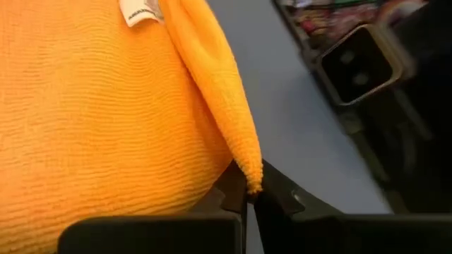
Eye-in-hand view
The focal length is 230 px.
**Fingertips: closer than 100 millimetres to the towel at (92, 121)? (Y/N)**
Y.

